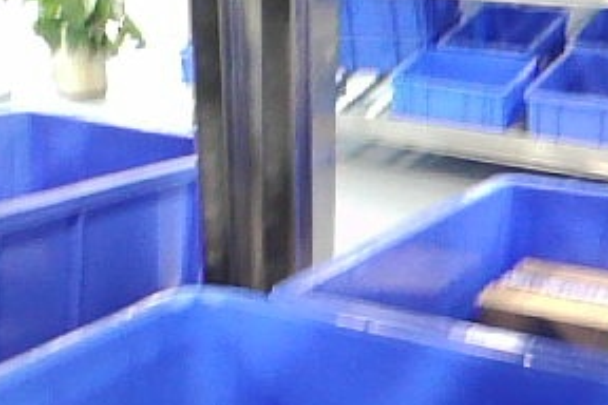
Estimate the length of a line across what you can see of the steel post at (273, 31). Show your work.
Actual size ≈ 12.1 cm
Endpoints: (192, 35), (336, 28)
Size in pixels = √((336 − 192)² + (35 − 28)²) = 144 px
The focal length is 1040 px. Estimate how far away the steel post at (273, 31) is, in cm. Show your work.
Depth = focal length × actual size / size in pixels = 1040 × 12.1 / 144 = 87.4 cm
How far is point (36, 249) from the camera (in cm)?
77.4
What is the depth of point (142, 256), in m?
0.891
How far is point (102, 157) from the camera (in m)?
1.107
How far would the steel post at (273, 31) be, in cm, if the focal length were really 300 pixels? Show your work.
Depth = focal length × actual size / size in pixels = 300 × 12.1 / 144 = 25.2 cm
